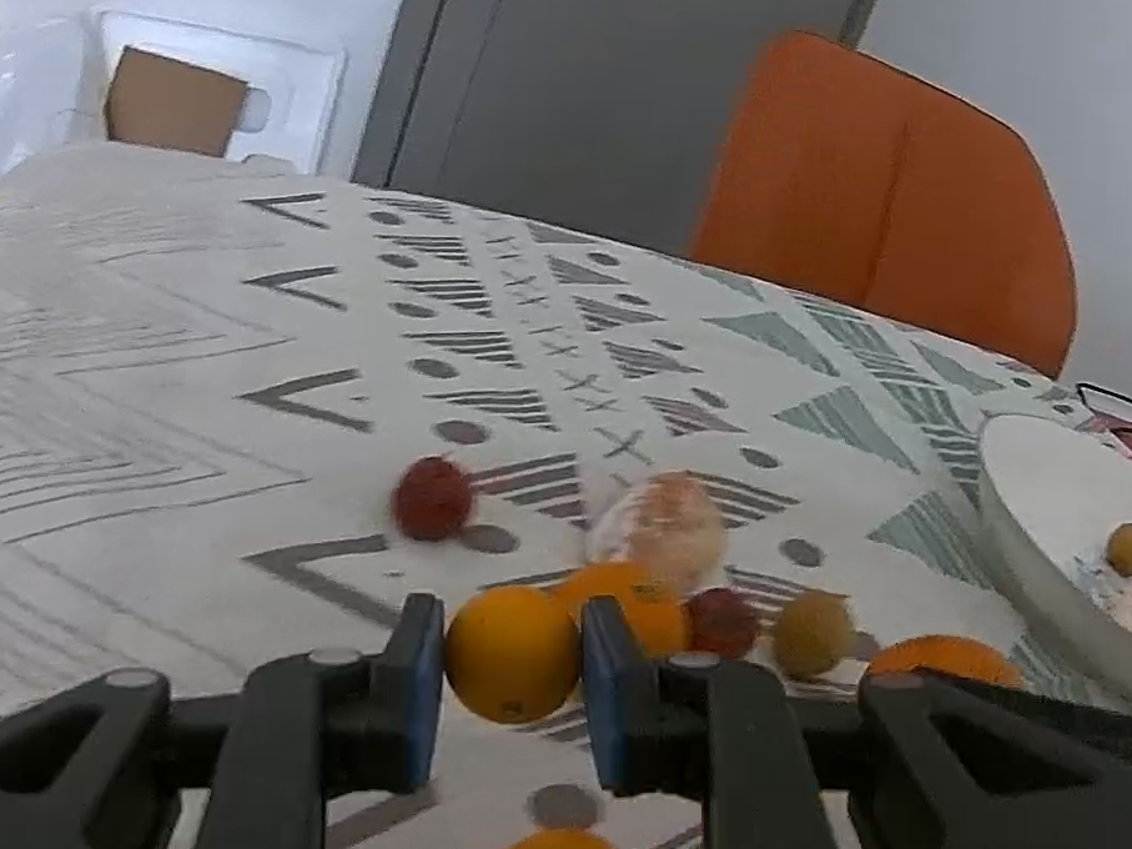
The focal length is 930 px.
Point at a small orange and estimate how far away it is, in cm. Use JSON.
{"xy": [509, 648], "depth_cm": 13.4}
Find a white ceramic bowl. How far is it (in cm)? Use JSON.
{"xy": [1057, 491], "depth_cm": 41.9}
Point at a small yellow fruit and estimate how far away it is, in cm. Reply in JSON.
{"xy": [814, 632], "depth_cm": 26.7}
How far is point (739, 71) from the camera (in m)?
1.709
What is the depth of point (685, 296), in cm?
50.7
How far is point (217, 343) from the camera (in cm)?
32.4
